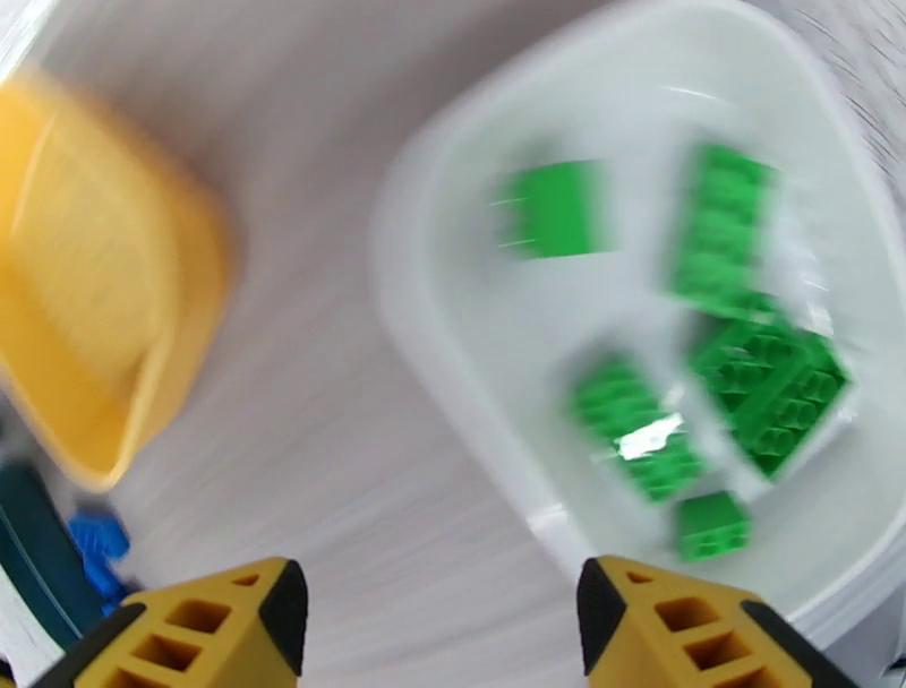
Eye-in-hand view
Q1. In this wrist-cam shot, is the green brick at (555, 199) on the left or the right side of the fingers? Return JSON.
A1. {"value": "right"}

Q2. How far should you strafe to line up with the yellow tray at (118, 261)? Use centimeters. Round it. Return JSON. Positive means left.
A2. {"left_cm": 19}

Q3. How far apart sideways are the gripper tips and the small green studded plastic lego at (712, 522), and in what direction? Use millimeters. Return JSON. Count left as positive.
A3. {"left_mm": -116}

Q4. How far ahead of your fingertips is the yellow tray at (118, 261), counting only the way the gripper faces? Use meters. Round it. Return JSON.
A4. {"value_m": 0.16}

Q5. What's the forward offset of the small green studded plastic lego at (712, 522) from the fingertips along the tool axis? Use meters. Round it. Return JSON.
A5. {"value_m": 0.07}

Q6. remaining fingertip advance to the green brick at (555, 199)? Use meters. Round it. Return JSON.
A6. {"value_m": 0.10}

